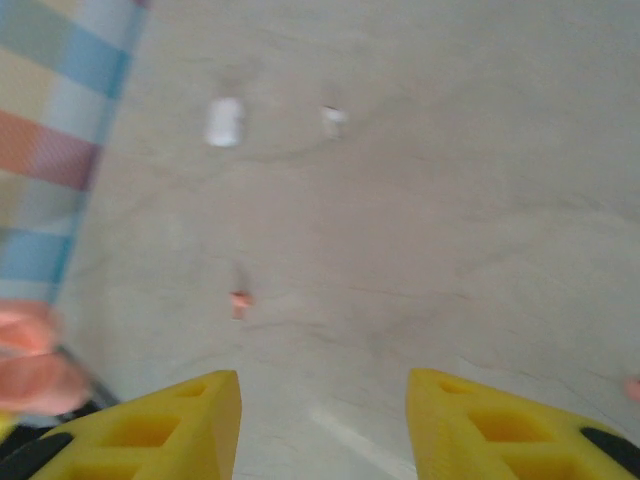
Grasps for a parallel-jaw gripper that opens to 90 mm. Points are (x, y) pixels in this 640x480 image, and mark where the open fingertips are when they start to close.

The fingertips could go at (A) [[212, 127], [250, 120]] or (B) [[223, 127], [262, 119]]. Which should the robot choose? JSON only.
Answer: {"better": "A", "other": "finger_hits_object"}

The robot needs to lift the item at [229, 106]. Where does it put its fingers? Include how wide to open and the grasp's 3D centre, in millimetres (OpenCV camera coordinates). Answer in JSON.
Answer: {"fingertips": [[228, 156], [233, 92]], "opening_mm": 84, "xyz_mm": [-103, -143, 479]}

